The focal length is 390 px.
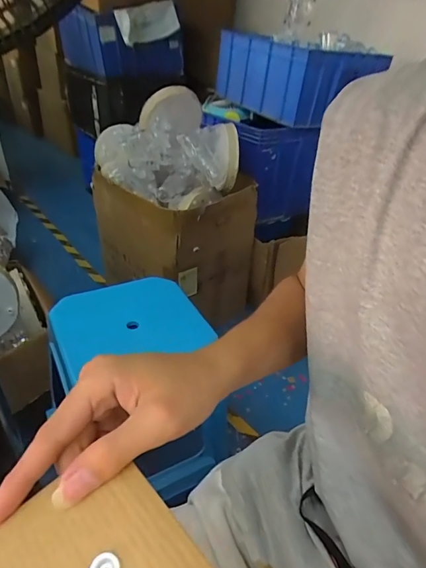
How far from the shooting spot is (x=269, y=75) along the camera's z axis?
47.69 inches

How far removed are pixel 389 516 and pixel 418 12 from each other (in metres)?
1.60

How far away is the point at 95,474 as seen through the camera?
191mm

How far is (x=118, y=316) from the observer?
2.623ft

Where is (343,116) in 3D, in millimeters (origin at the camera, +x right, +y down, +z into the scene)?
(84, -107, 246)

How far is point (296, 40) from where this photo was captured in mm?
1344

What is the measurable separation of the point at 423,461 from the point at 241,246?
109.7cm

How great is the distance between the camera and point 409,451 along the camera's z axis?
0.811 ft

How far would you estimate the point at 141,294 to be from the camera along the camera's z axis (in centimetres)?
84.3

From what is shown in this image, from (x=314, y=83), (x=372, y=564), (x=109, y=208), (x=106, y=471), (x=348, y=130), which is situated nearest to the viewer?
(x=106, y=471)

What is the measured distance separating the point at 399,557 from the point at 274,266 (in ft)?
3.89

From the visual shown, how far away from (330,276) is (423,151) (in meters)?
0.10

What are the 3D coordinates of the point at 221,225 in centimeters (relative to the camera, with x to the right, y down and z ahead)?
(2.6, -18.1, 119.4)

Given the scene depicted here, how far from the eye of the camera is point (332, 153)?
9.93 inches

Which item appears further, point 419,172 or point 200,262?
point 200,262

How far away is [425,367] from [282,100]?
46.12 inches

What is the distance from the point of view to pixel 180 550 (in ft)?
0.55

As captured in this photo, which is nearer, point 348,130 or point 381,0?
point 348,130

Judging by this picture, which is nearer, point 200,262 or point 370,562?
point 370,562

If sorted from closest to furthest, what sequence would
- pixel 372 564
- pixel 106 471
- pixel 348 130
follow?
pixel 106 471, pixel 348 130, pixel 372 564

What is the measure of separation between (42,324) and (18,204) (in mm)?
1683

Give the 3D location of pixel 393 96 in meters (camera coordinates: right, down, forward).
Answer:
(0.108, -0.112, 0.231)

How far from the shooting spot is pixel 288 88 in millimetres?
1181
